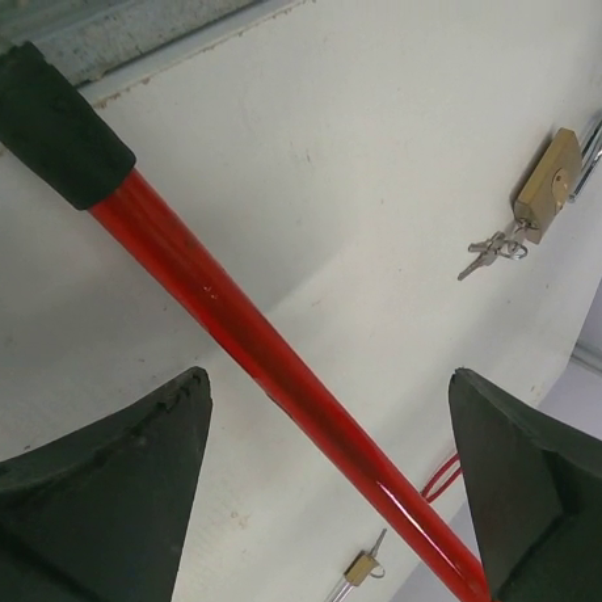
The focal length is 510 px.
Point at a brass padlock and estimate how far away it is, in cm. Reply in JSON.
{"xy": [542, 197], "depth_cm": 30.1}
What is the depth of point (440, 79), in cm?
19.4
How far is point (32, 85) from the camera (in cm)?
8.9
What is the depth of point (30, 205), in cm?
10.7
